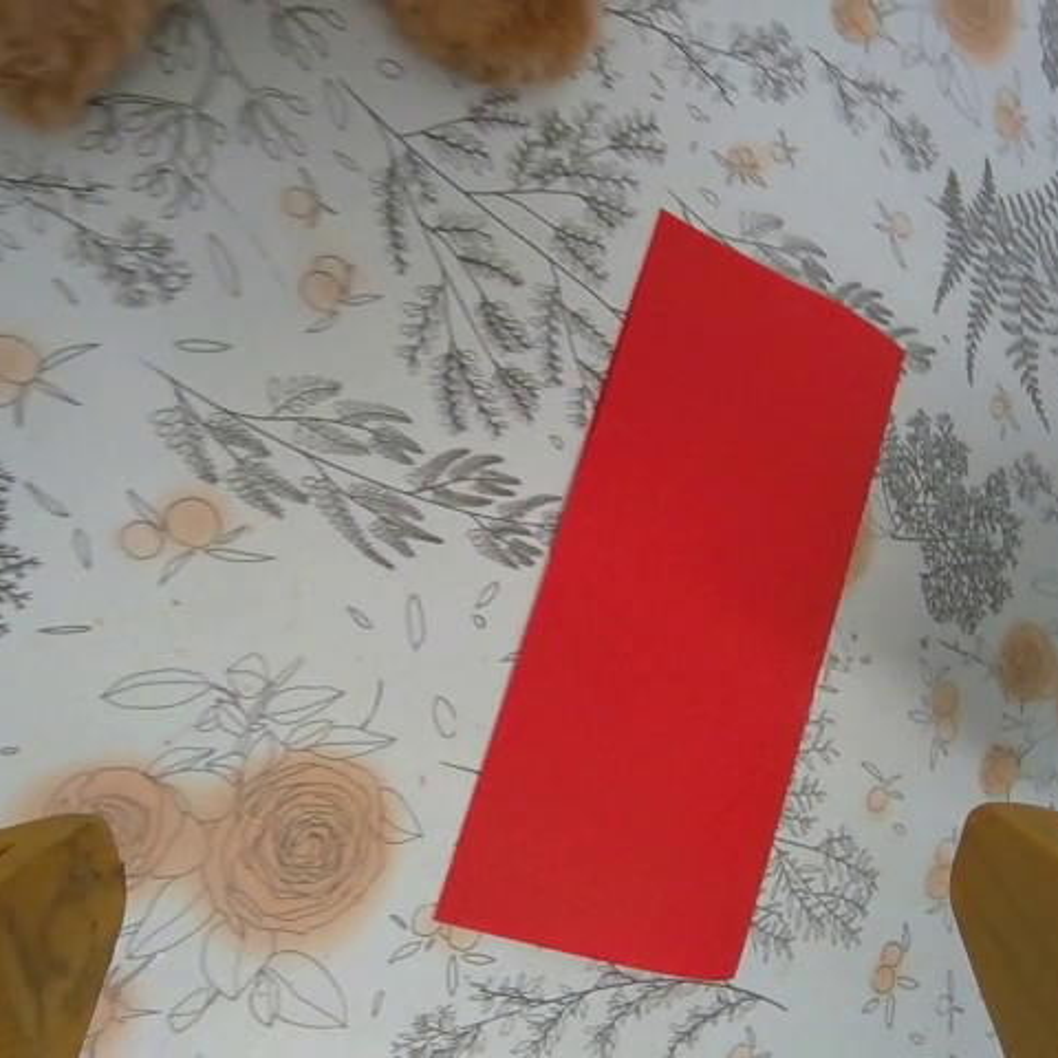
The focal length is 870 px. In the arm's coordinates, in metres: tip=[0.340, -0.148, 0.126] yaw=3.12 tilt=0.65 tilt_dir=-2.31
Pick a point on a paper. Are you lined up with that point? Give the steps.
Paper: pixel (691, 598)
Spot straight below the gripper: (308, 699)
Offset right in the image ≈ 0.107 m
Offset up in the image ≈ 0.019 m
Image right, in the arm's axes = (cos(yaw), sin(yaw)) = (cos(3.12), sin(3.12)) = (-1.000, 0.022)
Image up, in the arm's axes = (-sin(yaw), cos(yaw)) = (-0.022, -1.000)
Move = offset right * image right + offset up * image up = 0.107 * (-1.000, 0.022) + 0.019 * (-0.022, -1.000) = (-0.107, -0.017) m
Goal = tip + move = (0.340, -0.148) + (-0.107, -0.017) = (0.233, -0.165) m
Length of the move = sqrt((-0.107)^2 + (-0.017)^2) = 0.108 m
Lined up (within 0.02 m)? 0.108 >= 0.02, so no
